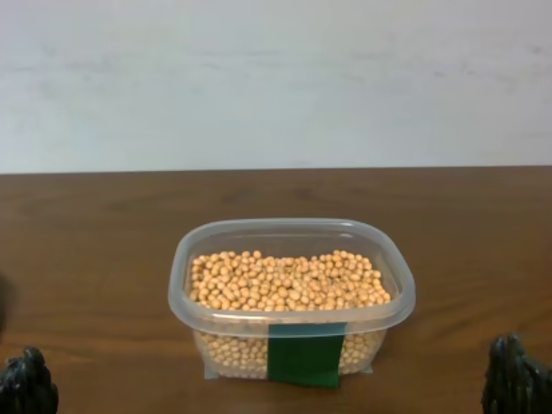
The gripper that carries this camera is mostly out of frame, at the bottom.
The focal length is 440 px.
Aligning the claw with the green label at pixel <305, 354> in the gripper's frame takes 0.028 m to the right and 0.106 m down.
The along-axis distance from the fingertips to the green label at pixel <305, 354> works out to 0.143 m.
